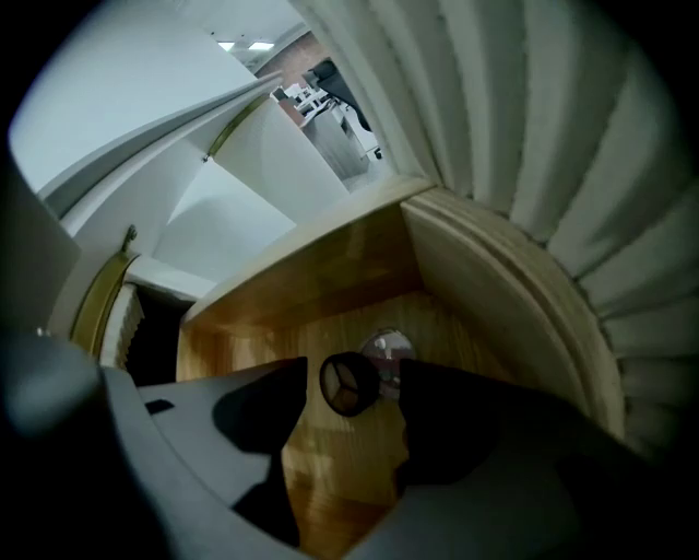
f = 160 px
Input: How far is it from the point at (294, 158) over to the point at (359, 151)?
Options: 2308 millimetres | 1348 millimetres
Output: 1348 millimetres
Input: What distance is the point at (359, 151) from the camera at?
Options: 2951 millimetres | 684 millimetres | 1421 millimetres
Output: 1421 millimetres
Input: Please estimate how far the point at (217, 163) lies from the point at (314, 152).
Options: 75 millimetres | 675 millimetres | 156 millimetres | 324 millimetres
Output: 324 millimetres
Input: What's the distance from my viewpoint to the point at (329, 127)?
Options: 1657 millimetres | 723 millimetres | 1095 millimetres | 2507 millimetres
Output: 1095 millimetres
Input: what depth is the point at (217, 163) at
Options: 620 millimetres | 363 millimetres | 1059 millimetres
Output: 363 millimetres
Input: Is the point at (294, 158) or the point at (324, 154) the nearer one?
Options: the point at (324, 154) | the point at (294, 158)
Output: the point at (294, 158)
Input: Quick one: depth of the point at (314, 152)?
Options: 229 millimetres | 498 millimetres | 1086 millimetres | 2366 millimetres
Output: 498 millimetres
